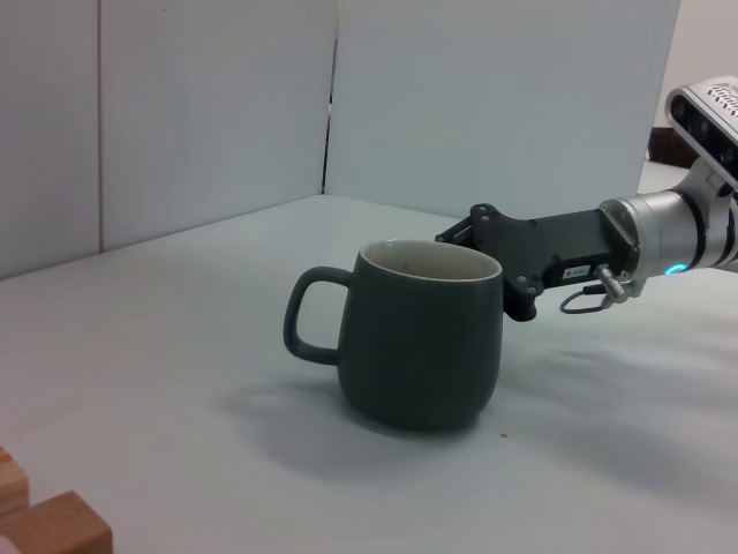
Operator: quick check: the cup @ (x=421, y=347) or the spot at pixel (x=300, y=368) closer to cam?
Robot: cup @ (x=421, y=347)
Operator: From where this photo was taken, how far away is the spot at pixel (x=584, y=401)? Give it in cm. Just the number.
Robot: 43.8
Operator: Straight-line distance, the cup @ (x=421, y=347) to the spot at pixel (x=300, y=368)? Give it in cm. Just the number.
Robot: 11.1
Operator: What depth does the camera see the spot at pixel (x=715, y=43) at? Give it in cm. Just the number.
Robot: 192.2
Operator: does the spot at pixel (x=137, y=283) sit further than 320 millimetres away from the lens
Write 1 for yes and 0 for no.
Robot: 1
